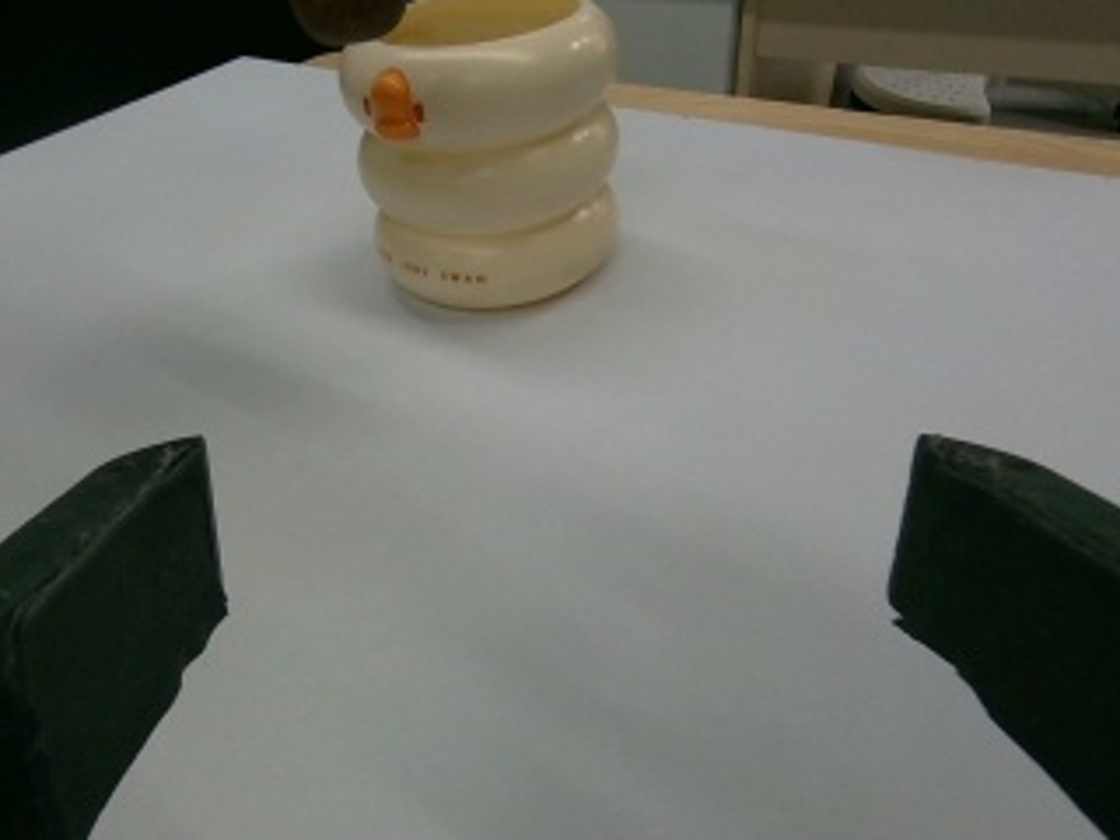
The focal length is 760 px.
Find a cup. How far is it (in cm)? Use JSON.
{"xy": [470, 96], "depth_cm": 24.5}
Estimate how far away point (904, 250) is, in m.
0.309
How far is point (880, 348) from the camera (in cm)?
26.3
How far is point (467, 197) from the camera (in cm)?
26.9
